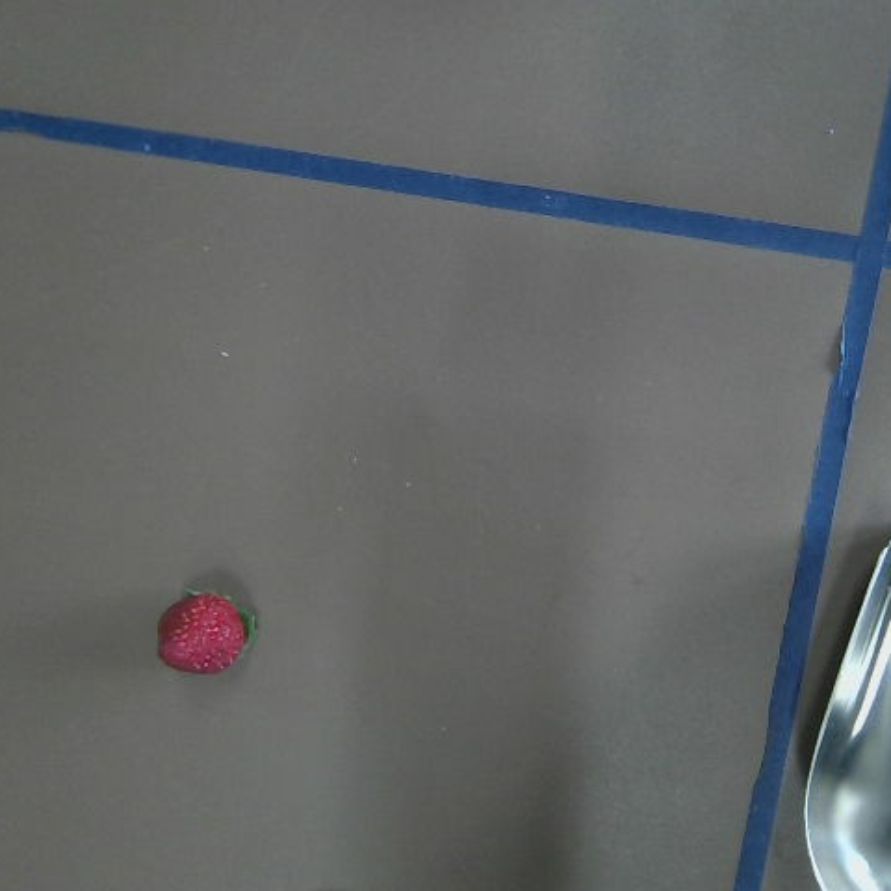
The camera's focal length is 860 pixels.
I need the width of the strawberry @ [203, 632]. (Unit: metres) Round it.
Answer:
About 0.03 metres, judging by the image.
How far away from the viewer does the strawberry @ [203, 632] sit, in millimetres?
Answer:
319 millimetres from the camera.
